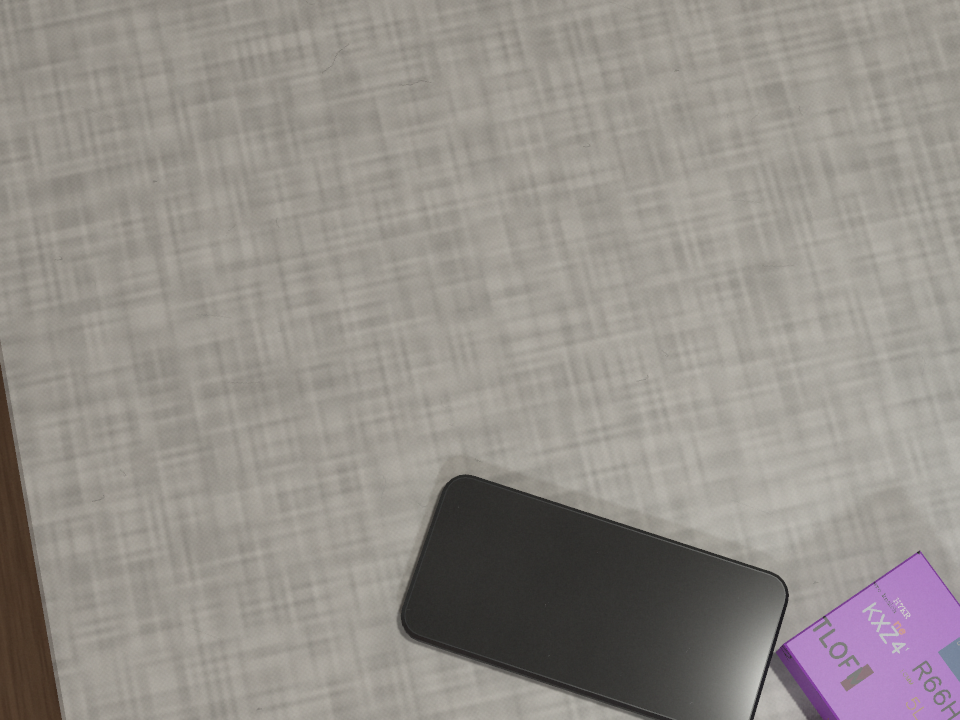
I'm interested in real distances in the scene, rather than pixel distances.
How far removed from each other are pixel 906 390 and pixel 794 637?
0.12 m

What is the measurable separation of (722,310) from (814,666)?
0.528ft

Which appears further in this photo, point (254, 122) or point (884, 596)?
point (254, 122)

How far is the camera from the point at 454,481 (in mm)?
903

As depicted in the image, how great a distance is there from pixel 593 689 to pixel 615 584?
4.4 cm

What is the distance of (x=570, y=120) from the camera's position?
955 millimetres

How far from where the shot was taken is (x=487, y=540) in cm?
89.6

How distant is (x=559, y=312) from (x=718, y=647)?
15.8 centimetres

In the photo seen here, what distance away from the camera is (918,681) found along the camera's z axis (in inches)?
33.92

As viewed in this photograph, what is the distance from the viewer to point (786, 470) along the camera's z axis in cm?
91.2

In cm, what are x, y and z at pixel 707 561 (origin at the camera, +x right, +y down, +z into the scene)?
(9.4, 8.3, 89.3)

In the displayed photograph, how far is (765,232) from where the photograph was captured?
0.94 m

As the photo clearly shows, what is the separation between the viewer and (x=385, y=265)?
93.7 centimetres

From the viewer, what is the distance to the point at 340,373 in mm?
924

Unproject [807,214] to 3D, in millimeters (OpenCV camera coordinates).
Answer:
(142, -63, 943)

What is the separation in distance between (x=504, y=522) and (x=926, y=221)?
8.96 inches

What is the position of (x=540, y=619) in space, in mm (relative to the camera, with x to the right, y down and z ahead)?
(25, 106, 887)

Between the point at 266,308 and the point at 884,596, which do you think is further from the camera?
the point at 266,308

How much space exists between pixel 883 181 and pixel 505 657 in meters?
0.27

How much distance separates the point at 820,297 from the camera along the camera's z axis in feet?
3.06
